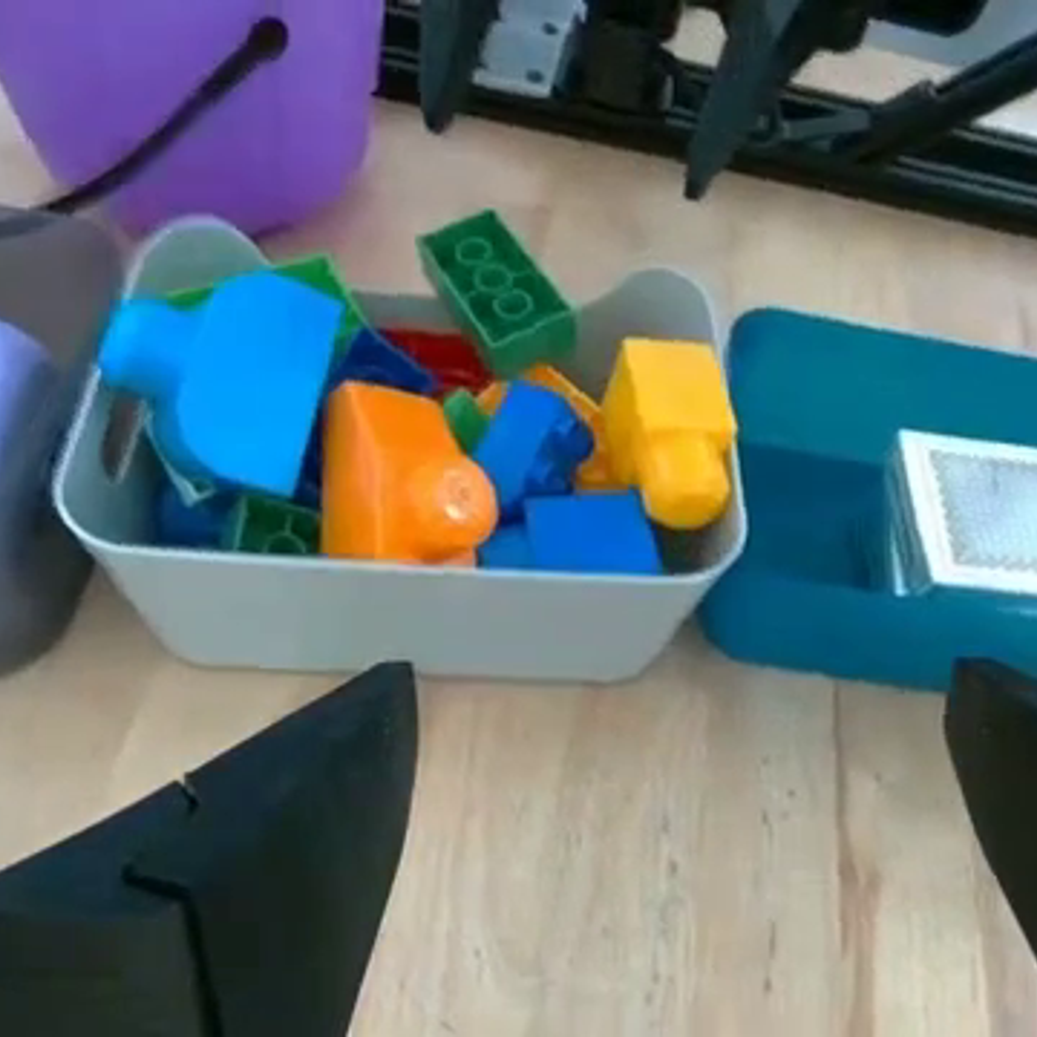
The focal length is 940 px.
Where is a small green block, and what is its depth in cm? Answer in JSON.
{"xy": [272, 528], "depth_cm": 28.1}
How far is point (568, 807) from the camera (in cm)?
30.4
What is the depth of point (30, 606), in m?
0.287
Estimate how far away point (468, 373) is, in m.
0.360
